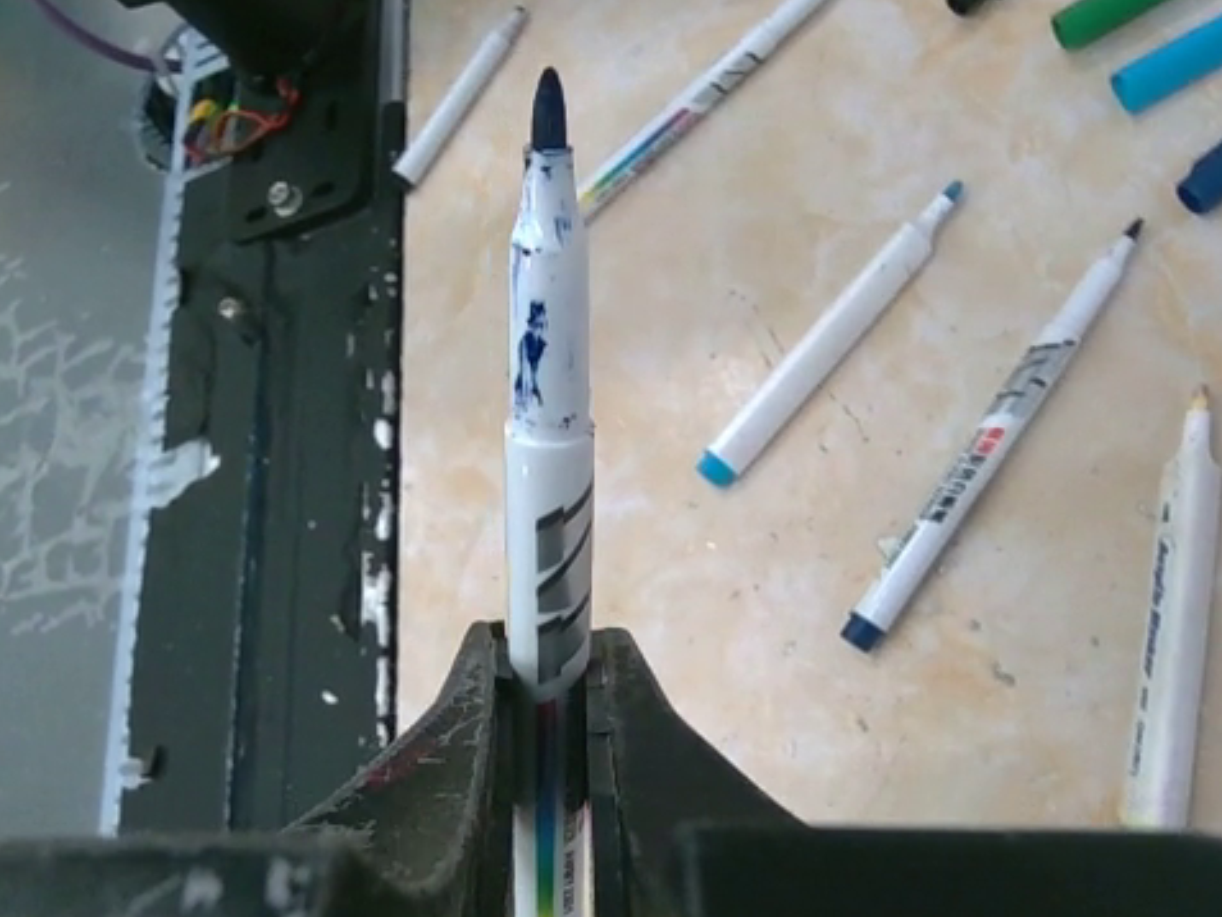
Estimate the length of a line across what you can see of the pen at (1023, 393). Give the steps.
Physical size ≈ 13.5 cm
Endpoints: (856, 644), (1139, 220)
Size in the image = √((1139 − 856)² + (644 − 220)²) = 510 px
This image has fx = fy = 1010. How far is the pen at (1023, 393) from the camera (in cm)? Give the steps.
Distance from the camera = focal length × physical size / size in the image = 1010 × 13.5 / 510 = 26.7 cm
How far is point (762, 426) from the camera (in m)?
0.293
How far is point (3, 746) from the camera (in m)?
0.405
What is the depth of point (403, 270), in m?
0.386
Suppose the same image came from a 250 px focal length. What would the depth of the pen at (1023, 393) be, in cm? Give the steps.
Distance from the camera = focal length × physical size / size in the image = 250 × 13.5 / 510 = 6.6 cm
